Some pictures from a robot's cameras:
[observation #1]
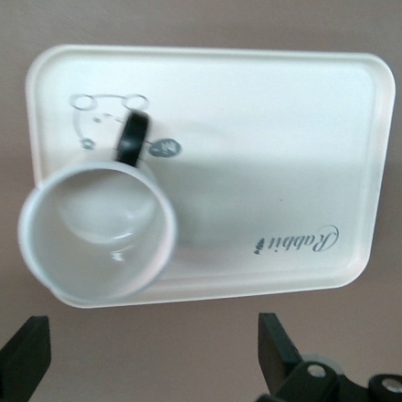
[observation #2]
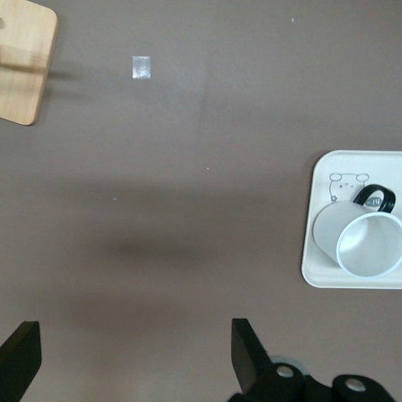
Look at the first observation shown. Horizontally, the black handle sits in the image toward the left.
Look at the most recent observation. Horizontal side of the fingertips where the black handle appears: right
